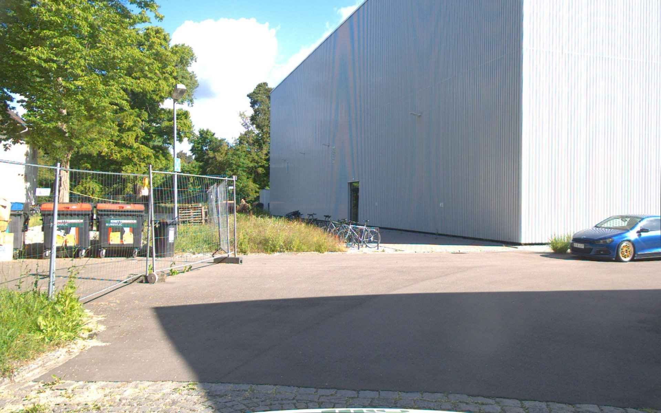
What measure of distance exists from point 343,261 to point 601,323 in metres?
7.79

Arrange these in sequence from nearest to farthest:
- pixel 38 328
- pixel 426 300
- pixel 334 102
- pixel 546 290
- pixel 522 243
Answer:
pixel 38 328 < pixel 426 300 < pixel 546 290 < pixel 522 243 < pixel 334 102

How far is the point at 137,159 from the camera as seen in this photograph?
5010 cm

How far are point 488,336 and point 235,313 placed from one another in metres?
3.39

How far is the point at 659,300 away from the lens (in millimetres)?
9706

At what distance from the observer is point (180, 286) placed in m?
9.96

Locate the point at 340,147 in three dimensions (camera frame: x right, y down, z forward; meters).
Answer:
(0.36, -4.01, 41.97)

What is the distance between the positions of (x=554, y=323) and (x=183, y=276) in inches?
283

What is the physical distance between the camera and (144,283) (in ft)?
33.9

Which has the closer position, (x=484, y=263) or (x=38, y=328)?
(x=38, y=328)

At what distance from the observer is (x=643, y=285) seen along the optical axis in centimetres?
1150

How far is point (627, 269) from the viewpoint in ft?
47.8

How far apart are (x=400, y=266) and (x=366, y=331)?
22.1 feet

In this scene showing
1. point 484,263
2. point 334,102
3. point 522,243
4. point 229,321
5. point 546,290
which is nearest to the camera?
point 229,321

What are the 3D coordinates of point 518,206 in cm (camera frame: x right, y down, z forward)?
(702, 11, 2142)

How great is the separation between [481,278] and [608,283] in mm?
2679

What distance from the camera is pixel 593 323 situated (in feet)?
24.4

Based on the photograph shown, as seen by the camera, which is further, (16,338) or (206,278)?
(206,278)

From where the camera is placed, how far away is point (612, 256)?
1656cm

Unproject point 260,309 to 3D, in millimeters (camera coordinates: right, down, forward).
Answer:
(-1092, 1457, 7987)

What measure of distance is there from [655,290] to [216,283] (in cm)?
857

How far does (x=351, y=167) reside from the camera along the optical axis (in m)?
39.8
